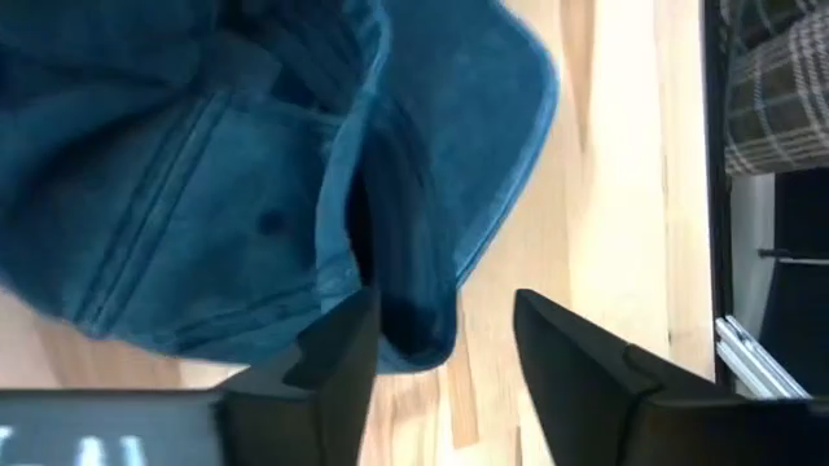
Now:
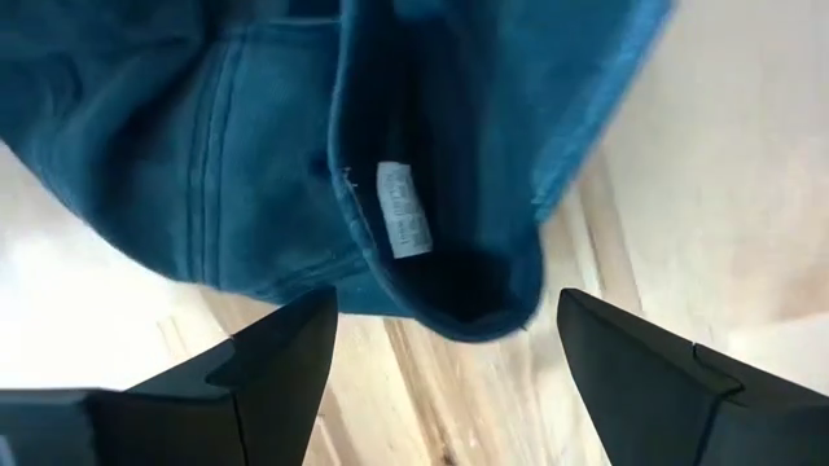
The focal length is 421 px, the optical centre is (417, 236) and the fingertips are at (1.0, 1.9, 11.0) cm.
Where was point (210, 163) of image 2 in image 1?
[163, 199]
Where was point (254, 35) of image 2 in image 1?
[239, 102]
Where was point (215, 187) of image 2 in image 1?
[161, 222]
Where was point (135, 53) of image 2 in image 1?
[105, 78]
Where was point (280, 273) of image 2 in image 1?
[187, 320]
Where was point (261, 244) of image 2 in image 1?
[183, 287]
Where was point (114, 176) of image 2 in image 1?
[32, 190]
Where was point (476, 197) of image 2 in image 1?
[403, 267]
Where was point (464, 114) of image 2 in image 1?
[400, 206]
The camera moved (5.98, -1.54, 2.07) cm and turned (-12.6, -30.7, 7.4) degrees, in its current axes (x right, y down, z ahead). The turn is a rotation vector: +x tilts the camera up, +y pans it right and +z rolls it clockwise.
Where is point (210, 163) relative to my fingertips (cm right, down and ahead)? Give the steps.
In image 1: (163, 199)
Lens distortion: small
Corrected for the turn = (163, 199) rotated by (12.6, 30.7, -7.4) degrees = (403, 130)
Shift in x = 403 - 210 = 193 px
Pixels from centre = 403 - 417 = -14 px
Depth = (focal length * move right - pixels from centre * move ahead) / shift = (421 * 5.98 - (-14) * 2.07) / 193 = (2517.58 - (-28.98)) / 193 = 2546.56 / 193 = 13.2 cm
Right of the camera = (x - centre x) * depth / focal length = (210 - 417) * 13.2 / 421 = -6.5 cm
Down from the camera = (y - centre y) * depth / focal length = (163 - 236) * 13.2 / 421 = -2.3 cm
From the fingertips = (right, down, depth) - fingertips = (-6.5, -2.3, 13.2) - (1.0, 1.9, 11.0) = (-7.5, -4.2, 2.2) cm
Between the fingers? no
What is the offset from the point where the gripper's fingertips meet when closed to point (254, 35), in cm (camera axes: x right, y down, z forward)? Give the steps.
In image 1: (239, 102)
Lens distortion: small
Corrected for the turn = (239, 102) rotated by (12.6, 30.7, -7.4) degrees = (448, 17)
Shift in x = 448 - 254 = 194 px
Pixels from centre = 448 - 417 = 31 px
Depth = (focal length * move right - pixels from centre * move ahead) / shift = (421 * 5.98 - 31 * 2.07) / 194 = (2517.58 - 64.17) / 194 = 2453.41 / 194 = 12.6 cm
Right of the camera = (x - centre x) * depth / focal length = (254 - 417) * 12.6 / 421 = -4.9 cm
Down from the camera = (y - centre y) * depth / focal length = (35 - 236) * 12.6 / 421 = -6.0 cm
From the fingertips = (right, down, depth) - fingertips = (-4.9, -6.0, 12.6) - (1.0, 1.9, 11.0) = (-5.9, -7.9, 1.6) cm
Between the fingers? no
